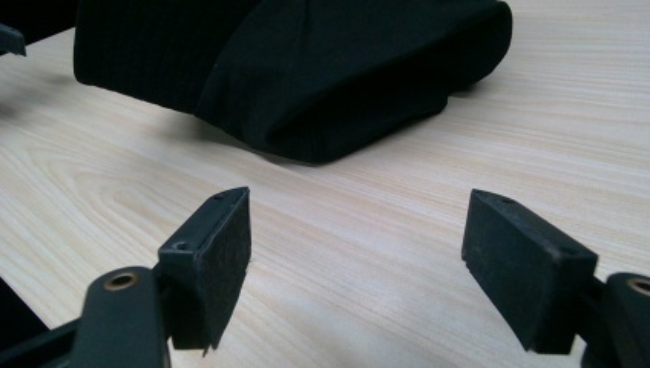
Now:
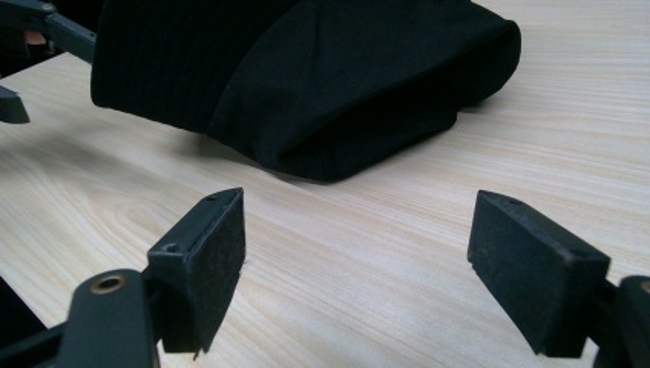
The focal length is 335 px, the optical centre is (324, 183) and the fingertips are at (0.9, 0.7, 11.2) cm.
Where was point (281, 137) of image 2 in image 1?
[269, 116]
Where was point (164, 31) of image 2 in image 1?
[148, 5]
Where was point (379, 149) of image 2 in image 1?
[369, 131]
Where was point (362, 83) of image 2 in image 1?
[351, 61]
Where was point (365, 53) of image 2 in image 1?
[355, 31]
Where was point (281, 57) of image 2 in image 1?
[269, 35]
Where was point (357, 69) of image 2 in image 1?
[347, 48]
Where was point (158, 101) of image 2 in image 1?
[144, 80]
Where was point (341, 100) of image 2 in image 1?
[329, 78]
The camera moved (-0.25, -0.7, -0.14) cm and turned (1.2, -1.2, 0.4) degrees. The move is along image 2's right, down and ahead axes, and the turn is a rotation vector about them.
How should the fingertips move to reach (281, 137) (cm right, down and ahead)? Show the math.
In image 1: (269, 116)
Lens distortion: small
Without the rotation = (269, 116) rotated by (-1.2, 1.2, -0.4) degrees = (276, 124)
Shift in y = 124 - 137 = -13 px
Pixels from centre = 124 - 183 = -59 px
Depth = (focal length * move down - pixels from centre * move ahead) / shift = (335 * (-0.7) - (-59) * (-0.14)) / (-13) = (-234.5 - 8.26) / (-13) = -242.76 / (-13) = 18.7 cm
Right of the camera = (x - centre x) * depth / focal length = (281 - 324) * 18.7 / 335 = -2.4 cm
Down from the camera = (y - centre y) * depth / focal length = (137 - 183) * 18.7 / 335 = -2.6 cm
Offset = (right, down, depth) - fingertips = (-2.4, -2.6, 18.7) - (0.9, 0.7, 11.2) = (-3.3, -3.3, 7.5) cm
Would closing now pinch that exact spot? no
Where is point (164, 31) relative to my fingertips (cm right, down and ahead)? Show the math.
In image 1: (148, 5)
Lens distortion: small
Without the rotation = (148, 5) rotated by (-1.2, 1.2, -0.4) degrees = (157, 17)
Shift in y = 17 - 31 = -14 px
Pixels from centre = 17 - 183 = -166 px
Depth = (focal length * move down - pixels from centre * move ahead) / shift = (335 * (-0.7) - (-166) * (-0.14)) / (-14) = (-234.5 - 23.24) / (-14) = -257.74 / (-14) = 18.4 cm
Right of the camera ~ -8.9 cm
Down from the camera ~ -8.5 cm
Offset = (right, down, depth) - fingertips = (-8.9, -8.5, 18.4) - (0.9, 0.7, 11.2) = (-9.8, -9.2, 7.2) cm
Would closing now pinch that exact spot? no
